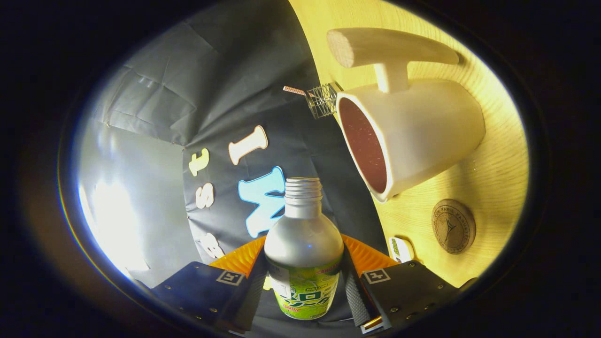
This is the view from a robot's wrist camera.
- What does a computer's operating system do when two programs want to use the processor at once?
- It schedules them, sharing out processor time or running them on different cores.
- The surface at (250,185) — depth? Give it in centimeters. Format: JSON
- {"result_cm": 73.3}
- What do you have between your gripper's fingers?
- I have a silver metal bottle with a green label between my fingers.
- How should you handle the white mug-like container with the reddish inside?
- Grip its handle and keep it level.
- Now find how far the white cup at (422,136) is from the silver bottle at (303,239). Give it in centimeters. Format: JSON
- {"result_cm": 9.6}
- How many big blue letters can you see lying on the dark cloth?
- Just one.
